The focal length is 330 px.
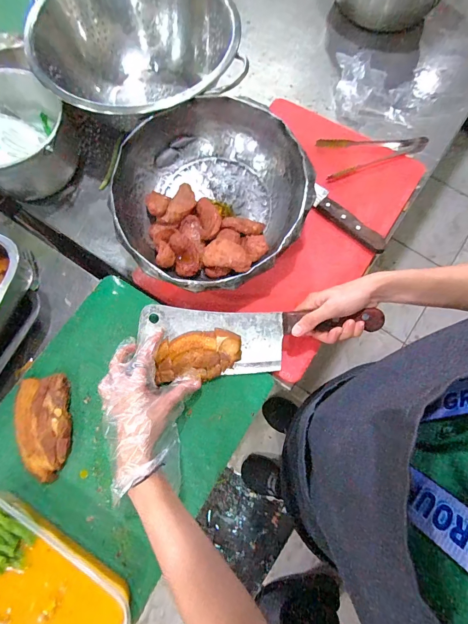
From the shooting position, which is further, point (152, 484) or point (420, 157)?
point (420, 157)

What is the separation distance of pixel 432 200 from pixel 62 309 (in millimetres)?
1758

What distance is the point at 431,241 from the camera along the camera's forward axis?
5.092ft

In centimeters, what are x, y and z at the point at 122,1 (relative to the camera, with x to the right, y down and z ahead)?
(-19.6, -54.4, 57.4)

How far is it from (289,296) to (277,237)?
0.095 m

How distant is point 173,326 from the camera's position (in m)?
0.447

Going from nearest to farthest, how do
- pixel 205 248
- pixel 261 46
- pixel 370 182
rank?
pixel 205 248 < pixel 370 182 < pixel 261 46

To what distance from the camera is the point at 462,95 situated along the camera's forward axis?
659 millimetres

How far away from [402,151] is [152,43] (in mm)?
512

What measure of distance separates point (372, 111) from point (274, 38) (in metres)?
0.292

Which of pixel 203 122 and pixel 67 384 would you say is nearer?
pixel 67 384

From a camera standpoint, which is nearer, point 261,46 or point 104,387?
point 104,387

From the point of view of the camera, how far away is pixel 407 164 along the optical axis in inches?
23.20

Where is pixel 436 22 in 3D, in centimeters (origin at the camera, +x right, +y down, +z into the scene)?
(43.3, -61.8, 70.0)

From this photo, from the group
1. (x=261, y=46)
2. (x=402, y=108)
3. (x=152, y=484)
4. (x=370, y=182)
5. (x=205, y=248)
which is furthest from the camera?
(x=261, y=46)

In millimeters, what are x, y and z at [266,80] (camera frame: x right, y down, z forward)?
(65, -471, 668)

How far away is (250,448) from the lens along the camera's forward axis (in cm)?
127.6

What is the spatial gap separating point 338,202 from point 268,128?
162mm

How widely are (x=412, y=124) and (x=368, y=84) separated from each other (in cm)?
11.5

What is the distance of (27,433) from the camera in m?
0.426

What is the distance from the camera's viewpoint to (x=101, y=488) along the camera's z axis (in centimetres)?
41.6

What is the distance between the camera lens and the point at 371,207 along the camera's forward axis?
549 mm

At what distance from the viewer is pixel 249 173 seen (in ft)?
1.774
